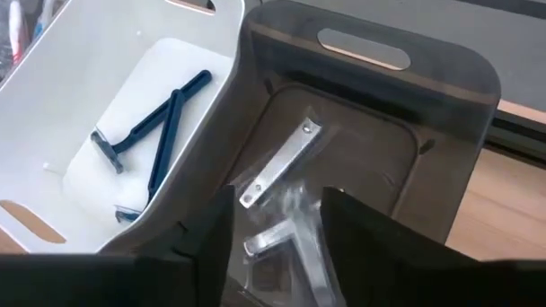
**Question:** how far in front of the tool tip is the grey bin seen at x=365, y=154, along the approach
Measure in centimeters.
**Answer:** 10.0 centimeters

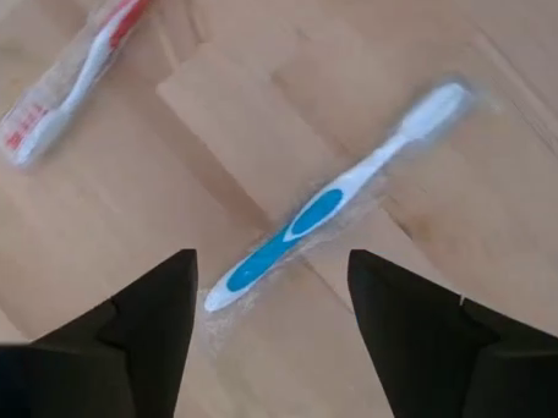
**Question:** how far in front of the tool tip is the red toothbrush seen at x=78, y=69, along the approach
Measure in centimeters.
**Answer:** 11.3 centimeters

